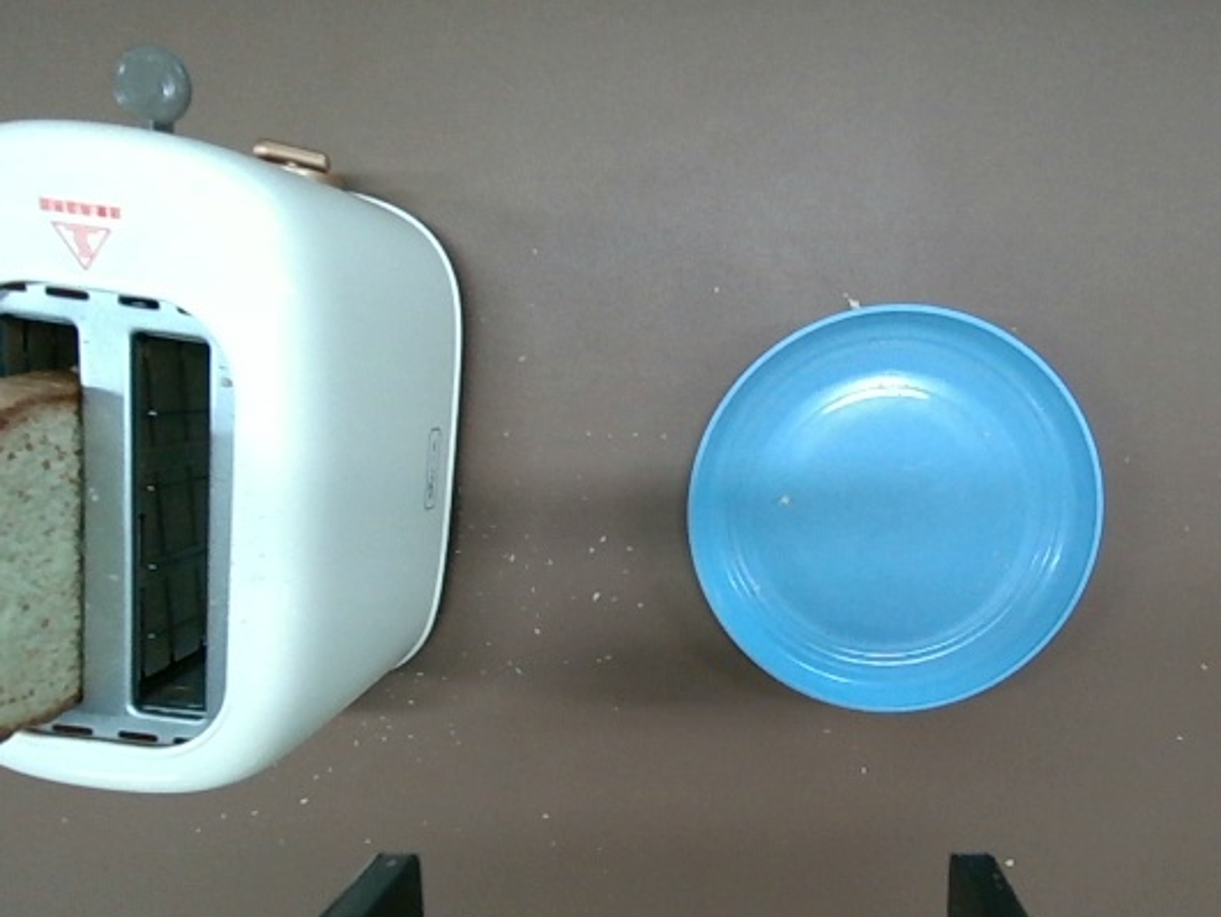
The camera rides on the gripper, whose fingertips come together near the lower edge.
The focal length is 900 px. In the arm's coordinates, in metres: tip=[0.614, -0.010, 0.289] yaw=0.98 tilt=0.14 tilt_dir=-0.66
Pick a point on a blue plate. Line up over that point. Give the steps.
Blue plate: at (892, 512)
Going straight down, the gripper lands at: (728, 535)
Error right in the image ≈ 0.082 m
Error up in the image ≈ 0.008 m
Image right, in the arm's axes = (cos(yaw), sin(yaw)) = (cos(0.98), sin(0.98)) = (0.557, 0.830)
Image up, in the arm's axes = (-sin(yaw), cos(yaw)) = (-0.830, 0.557)
Move = error right * image right + error up * image up = 0.082 * (0.557, 0.830) + 0.008 * (-0.830, 0.557) = (0.039, 0.073) m
Target = tip + move = (0.614, -0.010) + (0.039, 0.073) = (0.653, 0.063) m
Distance to move = sqrt(0.039^2 + 0.073^2) = 0.083 m
Lined up before moving (within 0.02 m)? 0.083 >= 0.02, so no
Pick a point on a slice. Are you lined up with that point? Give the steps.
Slice: at (38, 399)
Going straight down, the gripper lands at: (728, 535)
Error right in the image ≈ -0.203 m
Error up in the image ≈ 0.083 m
Image right, in the arm's axes = (cos(yaw), sin(yaw)) = (cos(0.98), sin(0.98)) = (0.557, 0.830)
Image up, in the arm's axes = (-sin(yaw), cos(yaw)) = (-0.830, 0.557)
Move = error right * image right + error up * image up = -0.203 * (0.557, 0.830) + 0.083 * (-0.830, 0.557) = (-0.182, -0.122) m
Target = tip + move = (0.614, -0.010) + (-0.182, -0.122) = (0.432, -0.132) m
Distance to move = sqrt((-0.182)^2 + (-0.122)^2) = 0.219 m
Lined up (within 0.02 m)? 0.219 >= 0.02, so no
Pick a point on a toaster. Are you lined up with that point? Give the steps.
Toaster: at (254, 319)
Going straight down, the gripper lands at: (728, 535)
Error right in the image ≈ -0.141 m
Error up in the image ≈ 0.105 m
Image right, in the arm's axes = (cos(yaw), sin(yaw)) = (cos(0.98), sin(0.98)) = (0.557, 0.830)
Image up, in the arm's axes = (-sin(yaw), cos(yaw)) = (-0.830, 0.557)
Move = error right * image right + error up * image up = -0.141 * (0.557, 0.830) + 0.105 * (-0.830, 0.557) = (-0.166, -0.059) m
Target = tip + move = (0.614, -0.010) + (-0.166, -0.059) = (0.448, -0.069) m
Distance to move = sqrt((-0.166)^2 + (-0.059)^2) = 0.176 m
Lined up (within 0.02 m)? 0.176 >= 0.02, so no
